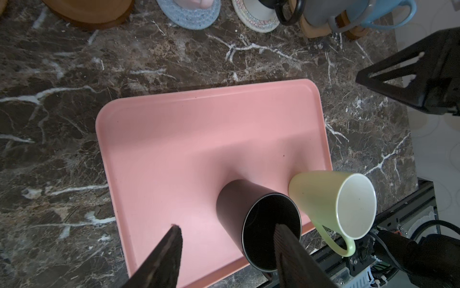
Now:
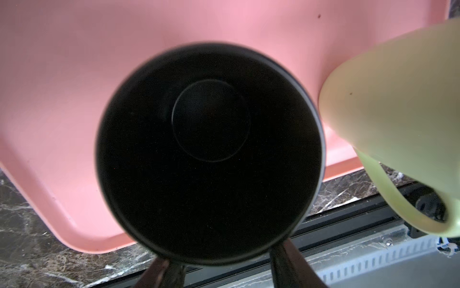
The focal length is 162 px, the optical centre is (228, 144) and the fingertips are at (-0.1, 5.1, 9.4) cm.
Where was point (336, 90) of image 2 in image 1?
[296, 188]
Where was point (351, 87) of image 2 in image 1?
[303, 190]
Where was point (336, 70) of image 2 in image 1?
[294, 177]
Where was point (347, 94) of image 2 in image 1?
[301, 193]
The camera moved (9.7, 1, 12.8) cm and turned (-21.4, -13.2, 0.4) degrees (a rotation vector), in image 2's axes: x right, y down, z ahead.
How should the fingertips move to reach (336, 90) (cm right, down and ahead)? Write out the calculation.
Same point in image 1: (296, 188)
Lens distortion: small, but non-square pixels can throw off triangulation
Estimated depth: about 12.8 cm
Right of the camera: about 8.6 cm
Down from the camera: about -4.0 cm
From the fingertips = (right, down, depth) - fingertips = (8.6, -4.0, 12.8) - (-0.1, 5.1, 9.4) = (8.7, -9.1, 3.4) cm
Would the fingertips close on that exact spot? no
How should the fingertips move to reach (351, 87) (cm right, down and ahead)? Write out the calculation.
Same point in image 1: (303, 190)
Lens distortion: small, but non-square pixels can throw off triangulation
Estimated depth: about 11.2 cm
Right of the camera: about 8.6 cm
Down from the camera: about -3.6 cm
From the fingertips = (right, down, depth) - fingertips = (8.6, -3.6, 11.2) - (-0.1, 5.1, 9.4) = (8.7, -8.7, 1.8) cm
Would the fingertips close on that exact spot? no
